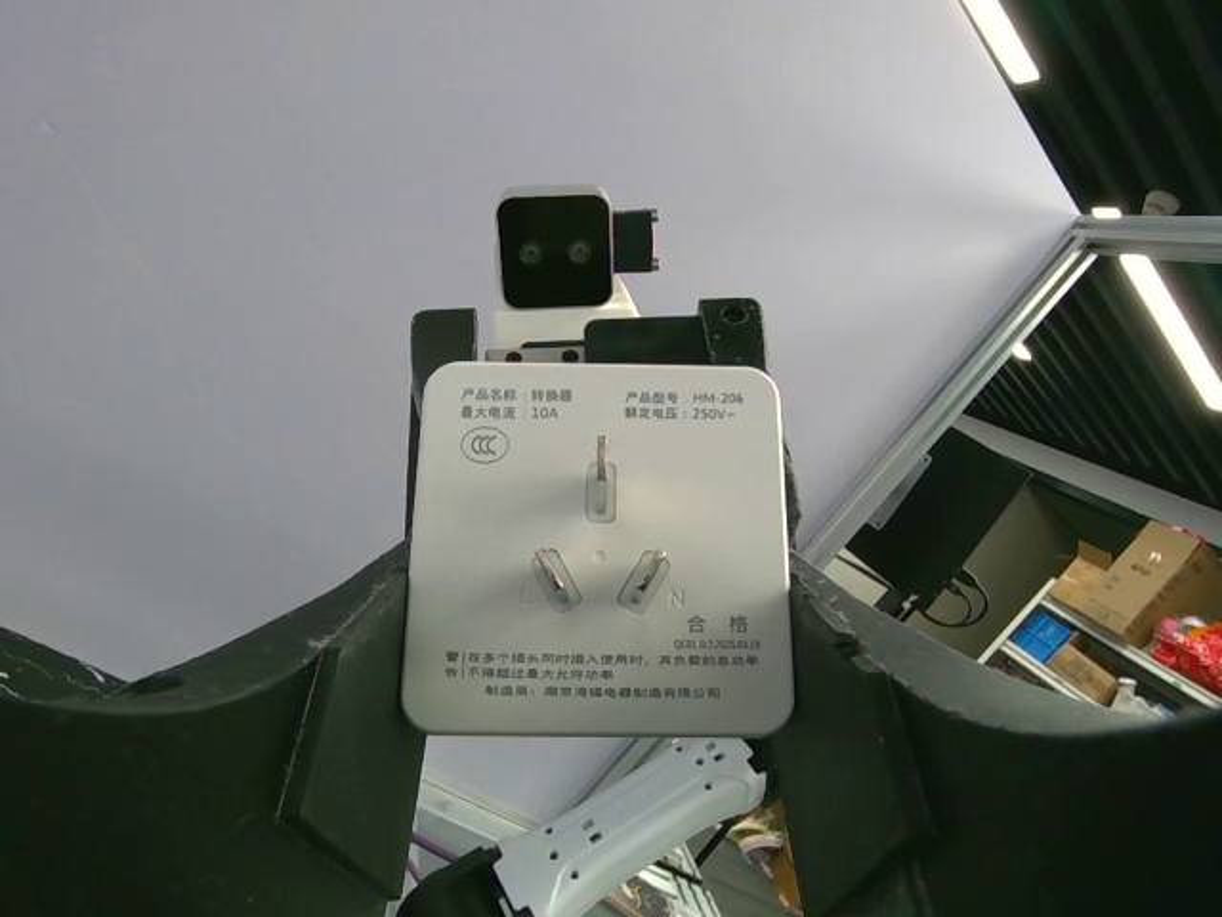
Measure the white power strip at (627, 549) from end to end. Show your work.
Actual span: about 6.0 cm
Opposite edges: (411, 549), (787, 549)
Apparent span = 787 - 411 = 376 px
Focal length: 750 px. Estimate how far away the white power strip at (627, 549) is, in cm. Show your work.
Distance from the camera = focal length * actual span / apparent span = 750 * 6.0 / 376 = 12.0 cm
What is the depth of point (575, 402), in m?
0.12
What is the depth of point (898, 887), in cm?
7.8
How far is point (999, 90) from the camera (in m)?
0.73
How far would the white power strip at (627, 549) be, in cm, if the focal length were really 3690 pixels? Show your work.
Distance from the camera = focal length * actual span / apparent span = 3690 * 6.0 / 376 = 58.9 cm
